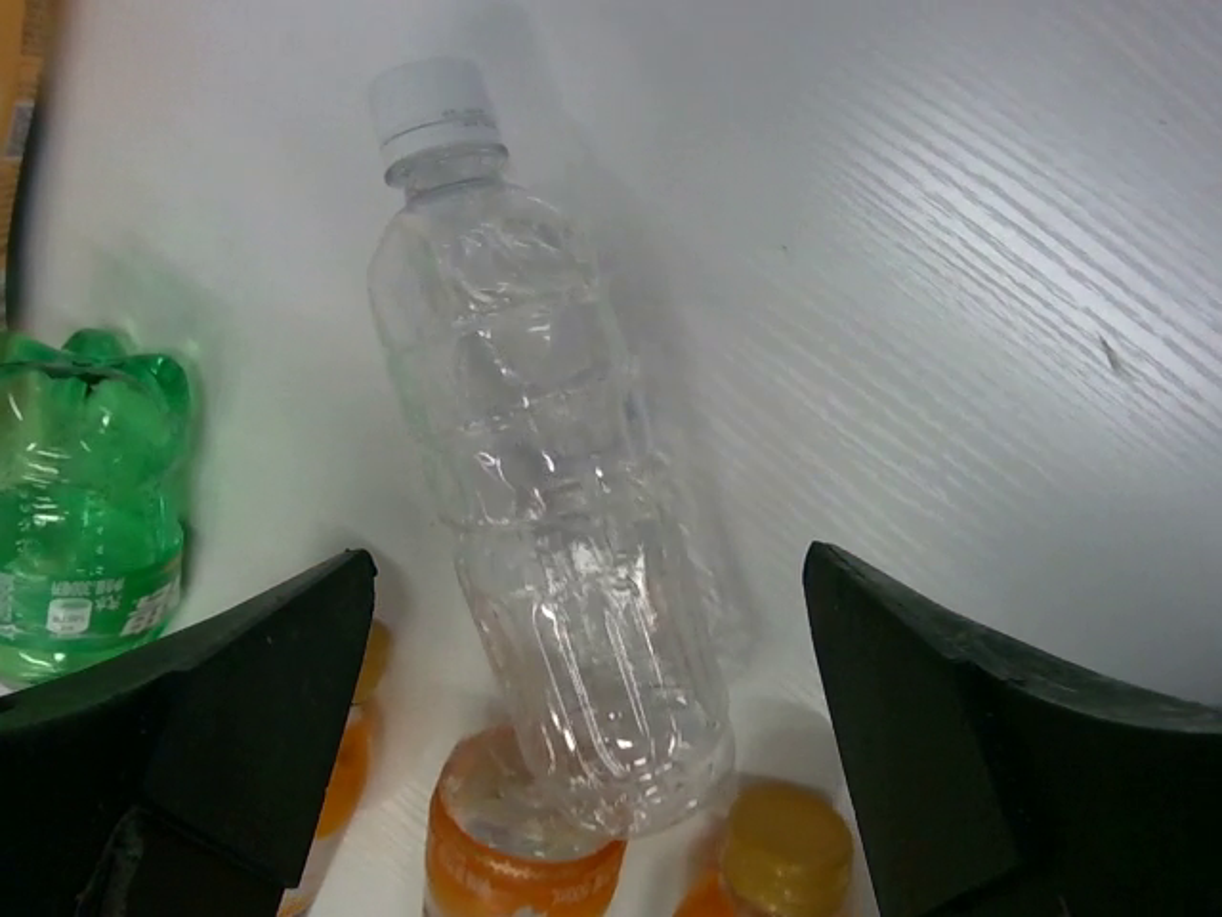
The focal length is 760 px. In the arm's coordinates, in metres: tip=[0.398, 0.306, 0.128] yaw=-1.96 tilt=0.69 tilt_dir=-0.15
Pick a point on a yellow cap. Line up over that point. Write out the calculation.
Yellow cap: pixel (772, 851)
Where the gripper would land: (644, 482)
Gap right in the image ~ 0.039 m
Gap up in the image ~ -0.113 m
Image right, in the arm's axes = (cos(yaw), sin(yaw)) = (cos(-1.96), sin(-1.96)) = (-0.379, -0.925)
Image up, in the arm's axes = (-sin(yaw), cos(yaw)) = (0.925, -0.379)
Move = gap right * image right + gap up * image up = 0.039 * (-0.379, -0.925) + (-0.113) * (0.925, -0.379) = (-0.119, 0.007) m
Target = tip + move = (0.398, 0.306) + (-0.119, 0.007) = (0.279, 0.313) m
Distance to move = sqrt((-0.119)**2 + 0.007**2) = 0.119 m
Lined up already (within 0.02 m)? 0.119 >= 0.02, so no
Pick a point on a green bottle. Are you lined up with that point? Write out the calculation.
Green bottle: pixel (84, 507)
Where the gripper would land: (644, 482)
Gap right in the image ~ -0.173 m
Gap up in the image ~ -0.008 m
Image right, in the arm's axes = (cos(yaw), sin(yaw)) = (cos(-1.96), sin(-1.96)) = (-0.379, -0.925)
Image up, in the arm's axes = (-sin(yaw), cos(yaw)) = (0.925, -0.379)
Move = gap right * image right + gap up * image up = -0.173 * (-0.379, -0.925) + (-0.008) * (0.925, -0.379) = (0.058, 0.163) m
Target = tip + move = (0.398, 0.306) + (0.058, 0.163) = (0.456, 0.469) m
Distance to move = sqrt(0.058**2 + 0.163**2) = 0.173 m
Lined up (within 0.02 m)? 0.173 >= 0.02, so no
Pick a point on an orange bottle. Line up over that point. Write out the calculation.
Orange bottle: pixel (526, 860)
Where the gripper would land: (644, 482)
Gap right in the image ~ -0.030 m
Gap up in the image ~ -0.105 m
Image right, in the arm's axes = (cos(yaw), sin(yaw)) = (cos(-1.96), sin(-1.96)) = (-0.379, -0.925)
Image up, in the arm's axes = (-sin(yaw), cos(yaw)) = (0.925, -0.379)
Move = gap right * image right + gap up * image up = -0.030 * (-0.379, -0.925) + (-0.105) * (0.925, -0.379) = (-0.086, 0.068) m
Target = tip + move = (0.398, 0.306) + (-0.086, 0.068) = (0.312, 0.374) m
Distance to move = sqrt((-0.086)**2 + 0.068**2) = 0.110 m
Lined up already (within 0.02 m)? 0.110 >= 0.02, so no
